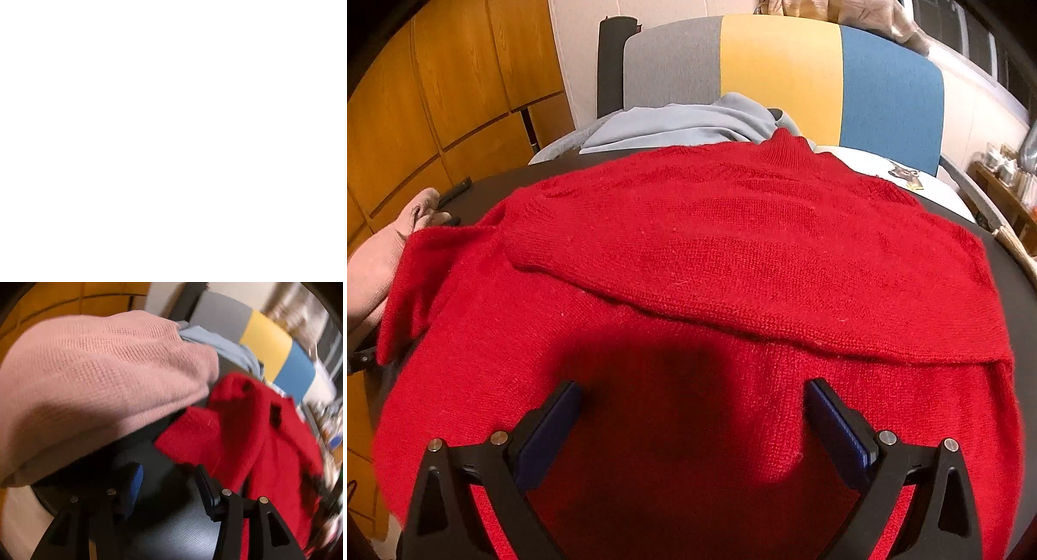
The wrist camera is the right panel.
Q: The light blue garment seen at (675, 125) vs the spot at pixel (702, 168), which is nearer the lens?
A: The spot at pixel (702, 168)
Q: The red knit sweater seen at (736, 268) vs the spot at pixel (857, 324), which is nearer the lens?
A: The spot at pixel (857, 324)
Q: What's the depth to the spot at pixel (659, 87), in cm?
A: 68.5 centimeters
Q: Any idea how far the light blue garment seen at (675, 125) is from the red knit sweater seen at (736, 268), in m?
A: 0.602 meters
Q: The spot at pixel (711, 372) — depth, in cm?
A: 11.6 centimeters
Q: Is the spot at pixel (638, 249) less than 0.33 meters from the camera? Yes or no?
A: Yes
